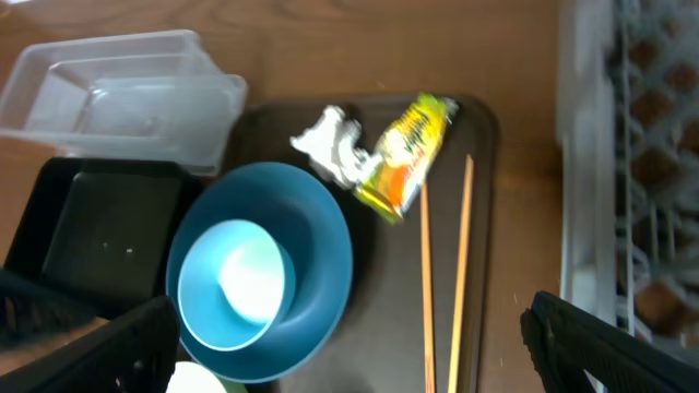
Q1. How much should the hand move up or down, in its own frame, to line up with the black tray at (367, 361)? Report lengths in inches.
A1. 7.7 in down

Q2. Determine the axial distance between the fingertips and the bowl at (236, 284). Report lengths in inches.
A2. roughly 9.2 in

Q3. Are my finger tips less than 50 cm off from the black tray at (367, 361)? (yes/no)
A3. yes

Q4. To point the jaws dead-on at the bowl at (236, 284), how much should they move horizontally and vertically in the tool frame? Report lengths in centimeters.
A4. 11.9 cm to the left, then 17.3 cm down

